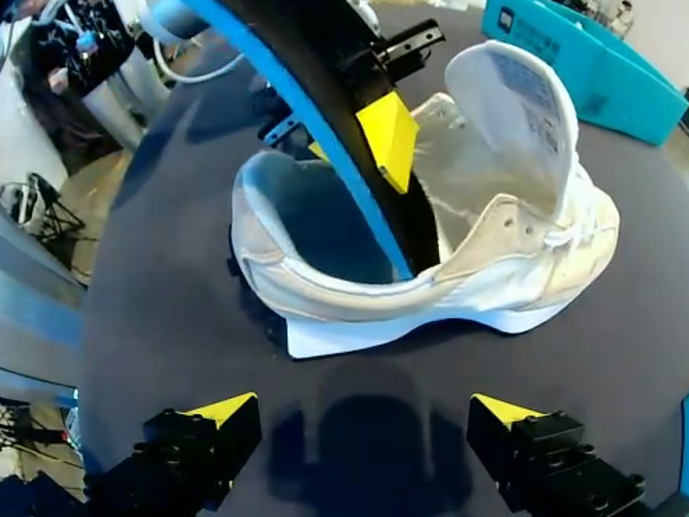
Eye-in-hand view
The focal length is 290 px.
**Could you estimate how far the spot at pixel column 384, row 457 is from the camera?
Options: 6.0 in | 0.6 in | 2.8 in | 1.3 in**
6.0 in

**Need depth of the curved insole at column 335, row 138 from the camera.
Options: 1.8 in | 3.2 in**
3.2 in

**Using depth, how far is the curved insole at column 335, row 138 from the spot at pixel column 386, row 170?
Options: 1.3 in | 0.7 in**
1.3 in

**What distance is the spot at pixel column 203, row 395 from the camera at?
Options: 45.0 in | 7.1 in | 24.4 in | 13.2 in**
7.1 in

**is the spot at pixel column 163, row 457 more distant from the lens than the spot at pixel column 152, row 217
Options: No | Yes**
No

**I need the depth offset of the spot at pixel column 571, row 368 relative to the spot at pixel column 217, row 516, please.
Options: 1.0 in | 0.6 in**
1.0 in

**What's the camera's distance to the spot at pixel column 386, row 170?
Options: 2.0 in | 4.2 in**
4.2 in

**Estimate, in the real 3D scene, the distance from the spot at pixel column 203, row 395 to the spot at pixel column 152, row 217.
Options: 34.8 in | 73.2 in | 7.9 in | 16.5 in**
7.9 in

